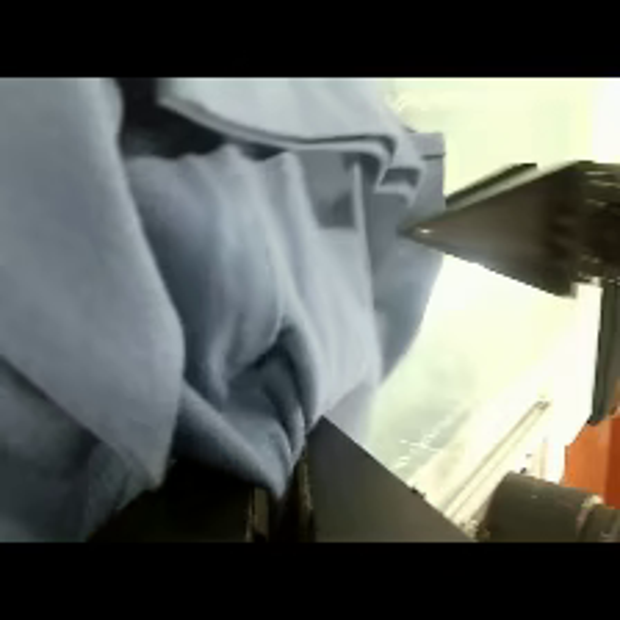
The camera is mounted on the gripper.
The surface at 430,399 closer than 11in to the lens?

Nope

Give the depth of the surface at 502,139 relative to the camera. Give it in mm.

Around 504mm

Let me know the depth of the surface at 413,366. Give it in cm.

Around 43cm

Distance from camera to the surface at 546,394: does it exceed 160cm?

Nope

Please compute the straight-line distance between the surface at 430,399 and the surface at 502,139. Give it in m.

Around 0.21m

